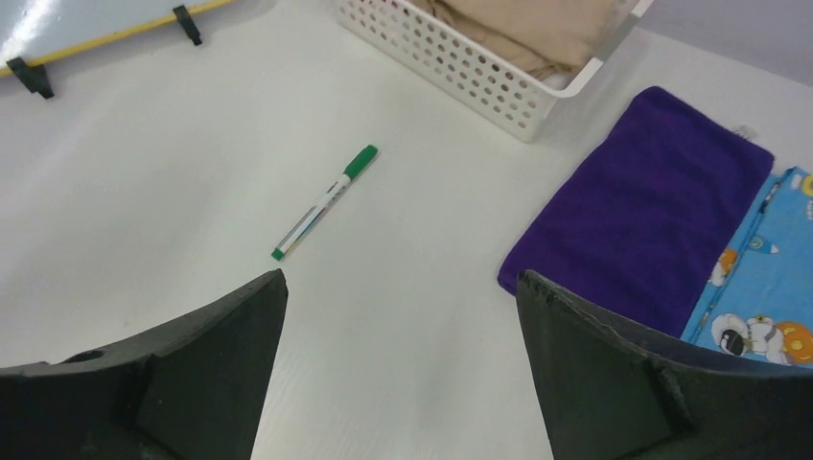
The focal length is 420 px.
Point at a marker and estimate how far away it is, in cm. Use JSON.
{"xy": [314, 215], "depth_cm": 37.0}
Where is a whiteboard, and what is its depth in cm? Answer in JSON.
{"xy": [52, 29], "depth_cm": 39.4}
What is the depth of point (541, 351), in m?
0.121
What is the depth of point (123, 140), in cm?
39.5
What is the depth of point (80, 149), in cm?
38.8
